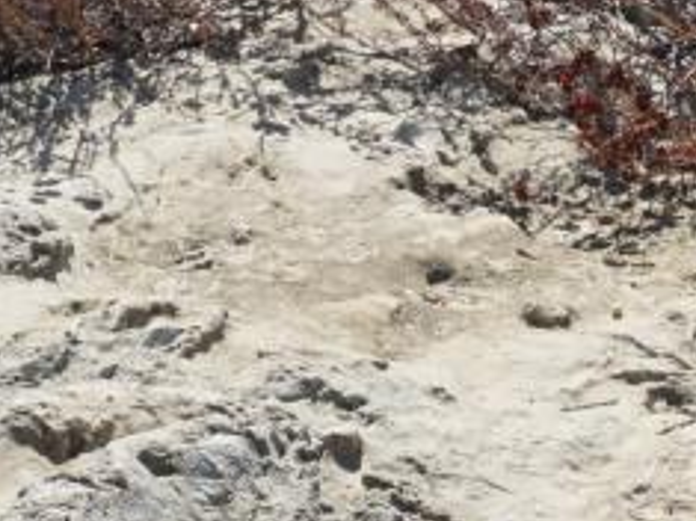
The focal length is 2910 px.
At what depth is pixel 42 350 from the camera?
419cm

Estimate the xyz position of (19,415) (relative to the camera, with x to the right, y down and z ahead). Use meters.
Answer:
(-0.43, 0.20, 3.88)

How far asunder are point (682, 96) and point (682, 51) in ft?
0.69

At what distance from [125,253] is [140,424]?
2.43ft

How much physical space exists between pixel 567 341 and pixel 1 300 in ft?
2.79

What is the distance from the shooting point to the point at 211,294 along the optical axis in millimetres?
4469

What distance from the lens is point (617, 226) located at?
16.1ft

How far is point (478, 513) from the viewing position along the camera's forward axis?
389cm

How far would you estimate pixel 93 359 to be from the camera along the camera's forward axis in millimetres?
4188

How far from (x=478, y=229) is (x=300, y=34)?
2.85 ft

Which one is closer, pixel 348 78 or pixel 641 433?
pixel 641 433

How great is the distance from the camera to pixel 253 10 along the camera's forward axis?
18.4 ft

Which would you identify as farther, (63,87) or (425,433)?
(63,87)

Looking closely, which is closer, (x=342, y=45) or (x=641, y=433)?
(x=641, y=433)

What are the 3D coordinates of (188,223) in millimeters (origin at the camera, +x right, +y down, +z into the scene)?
(-256, -60, 4708)

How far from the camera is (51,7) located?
17.8 ft

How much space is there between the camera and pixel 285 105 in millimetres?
5196

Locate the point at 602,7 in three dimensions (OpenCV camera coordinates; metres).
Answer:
(0.49, -0.48, 5.54)

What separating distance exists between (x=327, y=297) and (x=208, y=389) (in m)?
0.49

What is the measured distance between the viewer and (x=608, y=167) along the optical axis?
5.04 meters

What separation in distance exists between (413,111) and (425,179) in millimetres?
294
